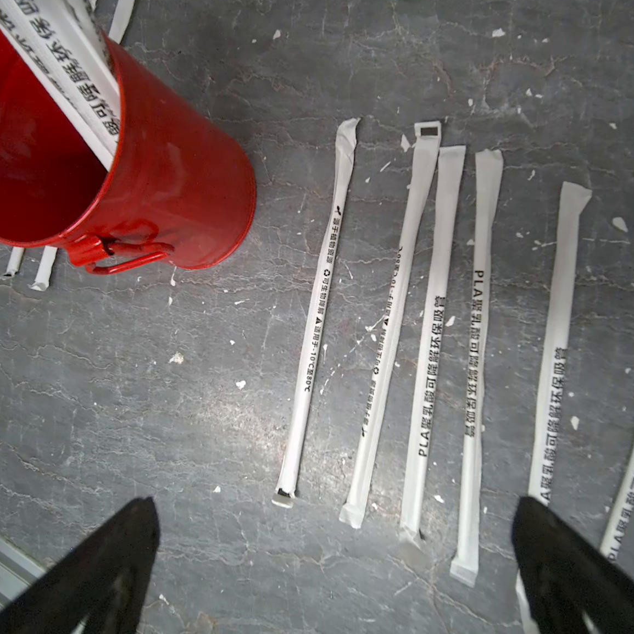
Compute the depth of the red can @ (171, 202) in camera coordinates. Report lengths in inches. 6.9
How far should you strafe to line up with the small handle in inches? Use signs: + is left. +3.5
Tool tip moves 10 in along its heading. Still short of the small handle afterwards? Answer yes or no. No
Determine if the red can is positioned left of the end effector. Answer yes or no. Yes
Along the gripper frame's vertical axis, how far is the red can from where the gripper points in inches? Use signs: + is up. +2.0
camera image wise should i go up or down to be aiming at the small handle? up
